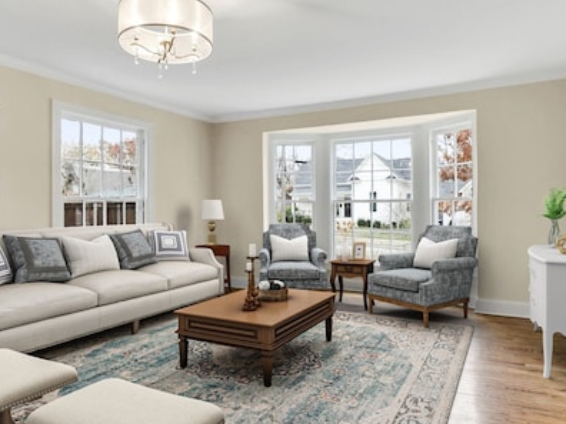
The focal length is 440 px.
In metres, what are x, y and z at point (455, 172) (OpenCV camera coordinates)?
(2.06, -0.48, 5.33)

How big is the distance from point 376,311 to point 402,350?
1.27 m

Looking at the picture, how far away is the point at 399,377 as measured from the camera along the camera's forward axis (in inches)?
117

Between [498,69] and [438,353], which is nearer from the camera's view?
[438,353]

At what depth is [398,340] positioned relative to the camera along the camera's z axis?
3789 mm

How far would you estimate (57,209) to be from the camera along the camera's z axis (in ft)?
14.4

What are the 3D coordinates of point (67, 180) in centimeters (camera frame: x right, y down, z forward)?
(-228, -33, 458)

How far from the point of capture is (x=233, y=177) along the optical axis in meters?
6.44

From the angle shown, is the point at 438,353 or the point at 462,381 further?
the point at 438,353

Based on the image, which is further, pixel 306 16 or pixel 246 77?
pixel 246 77

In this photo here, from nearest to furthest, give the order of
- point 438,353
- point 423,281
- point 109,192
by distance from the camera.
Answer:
point 438,353
point 423,281
point 109,192

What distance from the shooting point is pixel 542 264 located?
3.09 m

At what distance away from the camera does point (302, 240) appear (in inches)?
223

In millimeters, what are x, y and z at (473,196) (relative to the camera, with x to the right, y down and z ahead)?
(2133, -177, 4992)

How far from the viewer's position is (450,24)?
333cm

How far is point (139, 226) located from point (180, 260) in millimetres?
662

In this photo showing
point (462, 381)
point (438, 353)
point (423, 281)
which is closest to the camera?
point (462, 381)

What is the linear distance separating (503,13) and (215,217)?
4004 mm

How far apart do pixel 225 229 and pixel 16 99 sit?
324 centimetres

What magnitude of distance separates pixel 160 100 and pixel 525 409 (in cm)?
488

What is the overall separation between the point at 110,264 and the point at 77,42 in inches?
80.0

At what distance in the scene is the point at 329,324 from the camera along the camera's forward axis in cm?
374

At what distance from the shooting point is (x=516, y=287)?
4.73 m
